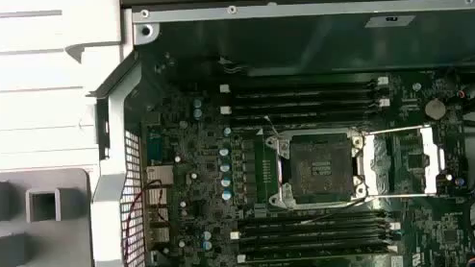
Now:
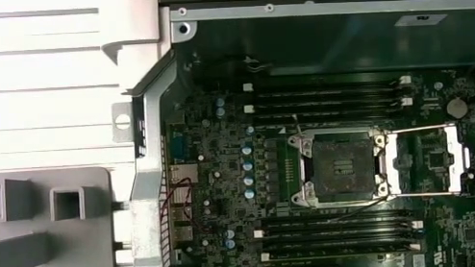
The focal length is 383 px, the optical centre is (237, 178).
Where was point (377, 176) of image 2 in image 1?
[355, 177]
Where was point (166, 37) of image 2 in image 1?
[129, 39]
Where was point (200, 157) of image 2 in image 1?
[177, 159]
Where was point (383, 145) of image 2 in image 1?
[360, 146]
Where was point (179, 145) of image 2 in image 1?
[156, 146]
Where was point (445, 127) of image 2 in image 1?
[421, 128]
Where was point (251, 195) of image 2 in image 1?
[228, 196]
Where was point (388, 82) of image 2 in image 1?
[367, 83]
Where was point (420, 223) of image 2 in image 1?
[398, 224]
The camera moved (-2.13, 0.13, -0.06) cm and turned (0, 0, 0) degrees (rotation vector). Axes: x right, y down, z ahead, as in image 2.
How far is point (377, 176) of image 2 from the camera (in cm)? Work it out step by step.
Match in image 1: (355, 177)
Lens distortion: small
Without the rotation = (355, 177) rotated by (0, 0, 0) degrees = (355, 177)
Shift in x = 355 - 377 = -22 px
Pixels from centre = 355 - 237 = 118 px
Depth = (focal length * move right - pixels from centre * move ahead) / shift = (383 * (-2.13) - 118 * (-0.06)) / (-22) = (-815.79 - (-7.08)) / (-22) = -808.71 / (-22) = 36.8 cm
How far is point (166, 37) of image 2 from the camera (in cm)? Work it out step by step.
Match in image 1: (129, 39)
Lens distortion: small
Without the rotation = (129, 39) rotated by (0, 0, 0) degrees = (129, 39)
Shift in x = 129 - 166 = -37 px
Pixels from centre = 129 - 237 = -108 px
Depth = (focal length * move right - pixels from centre * move ahead) / shift = (383 * (-2.13) - (-108) * (-0.06)) / (-37) = (-815.79 - 6.48) / (-37) = -822.27 / (-37) = 22.2 cm
